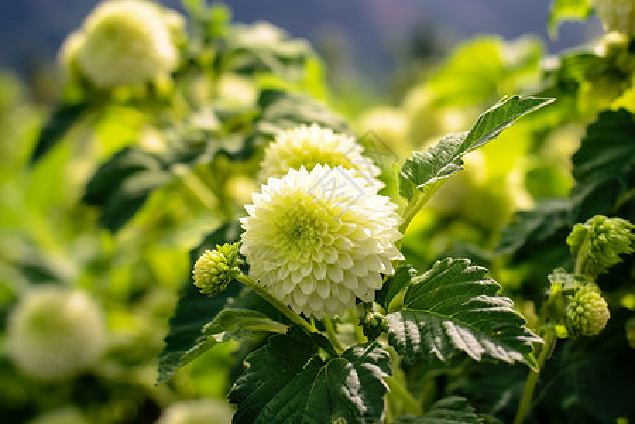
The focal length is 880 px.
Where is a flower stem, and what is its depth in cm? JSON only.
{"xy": [275, 303], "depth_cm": 40.7}
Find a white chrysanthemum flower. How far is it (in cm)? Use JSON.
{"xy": [321, 239], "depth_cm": 39.5}
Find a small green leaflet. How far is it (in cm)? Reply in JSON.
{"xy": [459, 318], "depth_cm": 39.0}
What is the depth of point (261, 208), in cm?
39.9
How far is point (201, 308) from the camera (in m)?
0.493
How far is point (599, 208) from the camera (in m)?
0.485
